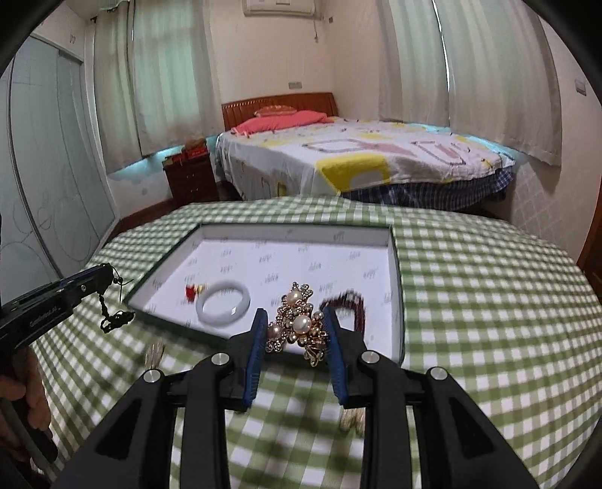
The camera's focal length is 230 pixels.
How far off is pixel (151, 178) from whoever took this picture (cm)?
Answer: 204.7
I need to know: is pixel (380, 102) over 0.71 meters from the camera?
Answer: yep
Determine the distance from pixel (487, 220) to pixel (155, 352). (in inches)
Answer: 26.2
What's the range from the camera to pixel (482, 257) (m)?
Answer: 0.274
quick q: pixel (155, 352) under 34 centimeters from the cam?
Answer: yep
